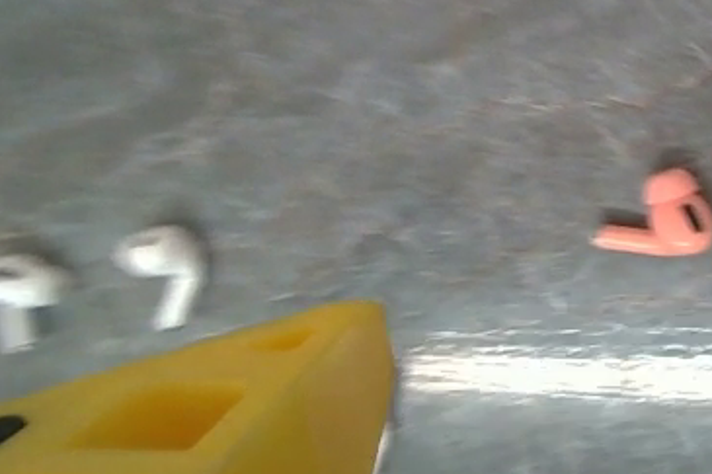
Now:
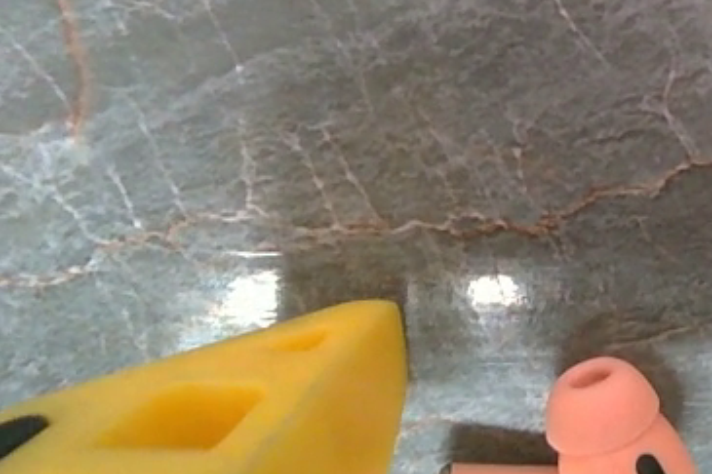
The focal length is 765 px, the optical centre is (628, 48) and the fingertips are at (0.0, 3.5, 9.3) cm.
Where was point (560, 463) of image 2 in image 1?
[649, 211]
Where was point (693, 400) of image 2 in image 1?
out of view
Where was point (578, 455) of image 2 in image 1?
[655, 203]
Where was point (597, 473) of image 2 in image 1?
[665, 210]
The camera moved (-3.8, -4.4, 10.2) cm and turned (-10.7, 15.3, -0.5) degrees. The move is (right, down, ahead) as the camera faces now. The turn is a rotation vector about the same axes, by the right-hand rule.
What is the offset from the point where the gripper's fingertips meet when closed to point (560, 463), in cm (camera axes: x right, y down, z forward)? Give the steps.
Match in image 1: (649, 211)
Lens distortion: small
With the camera's turn undone = (649, 211) rotated by (10.7, -15.3, 0.5) degrees = (442, 67)
Parallax in y = 67 - 463 = -396 px
Pixels from centre = 67 - 48 = 19 px
Depth = (focal length × move down - pixels from centre × move ahead) / parallax = (765 × (-4.4) - 19 × 10.2) / (-396) = (-3366 - 193.8) / (-396) = -3559.8 / (-396) = 9.0 cm
Right of the camera = (x - centre x) × depth / focal length = (560 - 628) × 9.0 / 765 = -0.8 cm
Down from the camera = (y - centre y) × depth / focal length = (463 - 48) × 9.0 / 765 = 4.9 cm
Offset = (right, down, depth) - fingertips = (-0.8, 4.9, 9.0) - (0.0, 3.5, 9.3) = (-0.8, 1.4, -0.3) cm
Between the fingers? maybe
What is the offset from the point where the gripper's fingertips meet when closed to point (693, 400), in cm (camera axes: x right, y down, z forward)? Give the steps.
Match in image 1: out of view, so can't triangulate
Depth ≈ 9.7 cm
Right of the camera = (x - centre x) × depth / focal length = (693 - 628) × 9.7 / 765 = 0.8 cm
Down from the camera = (y - centre y) × depth / focal length = (400 - 48) × 9.7 / 765 = 4.5 cm
Offset = (right, down, depth) - fingertips = (0.8, 4.5, 9.7) - (0.0, 3.5, 9.3) = (0.8, 1.0, 0.4) cm
Between the fingers? maybe
